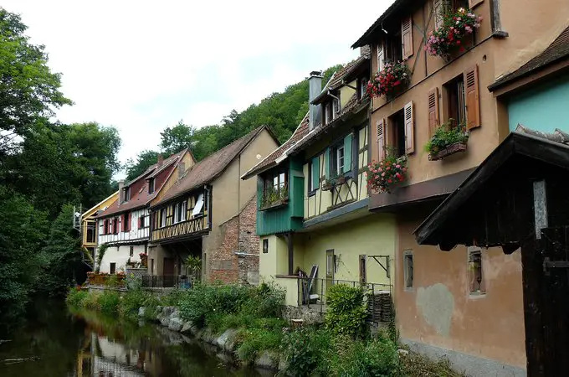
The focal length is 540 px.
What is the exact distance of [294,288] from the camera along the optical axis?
1695cm

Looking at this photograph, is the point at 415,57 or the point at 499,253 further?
the point at 415,57

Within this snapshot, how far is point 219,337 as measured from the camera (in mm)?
18594

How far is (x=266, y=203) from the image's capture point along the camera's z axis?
69.3 ft

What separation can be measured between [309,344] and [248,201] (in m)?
16.3

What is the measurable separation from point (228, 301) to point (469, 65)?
44.5 ft

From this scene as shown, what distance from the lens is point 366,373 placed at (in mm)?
9945

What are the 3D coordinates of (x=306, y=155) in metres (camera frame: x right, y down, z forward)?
(0.77, -1.15, 18.89)

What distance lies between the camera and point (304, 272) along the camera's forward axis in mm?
20375

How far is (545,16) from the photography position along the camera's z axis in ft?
31.4

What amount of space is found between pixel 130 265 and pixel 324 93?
25.6m

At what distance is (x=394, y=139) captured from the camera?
12.4 meters

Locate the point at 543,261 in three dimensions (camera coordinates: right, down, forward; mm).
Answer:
(1535, 434, 3230)

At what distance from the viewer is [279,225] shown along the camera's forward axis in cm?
2008

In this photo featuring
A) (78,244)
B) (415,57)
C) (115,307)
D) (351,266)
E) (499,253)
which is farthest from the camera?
(78,244)

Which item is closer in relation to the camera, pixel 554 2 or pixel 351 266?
pixel 554 2

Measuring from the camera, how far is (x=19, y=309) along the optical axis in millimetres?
27625

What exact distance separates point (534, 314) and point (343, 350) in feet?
30.1

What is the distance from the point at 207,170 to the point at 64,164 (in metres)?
9.19

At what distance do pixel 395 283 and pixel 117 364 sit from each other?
9.25m

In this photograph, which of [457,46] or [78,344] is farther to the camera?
[78,344]

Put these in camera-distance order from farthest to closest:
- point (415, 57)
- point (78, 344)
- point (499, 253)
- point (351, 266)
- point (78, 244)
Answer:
point (78, 244), point (78, 344), point (351, 266), point (415, 57), point (499, 253)

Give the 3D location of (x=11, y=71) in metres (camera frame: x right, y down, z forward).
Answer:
(-10.42, -4.45, 20.78)
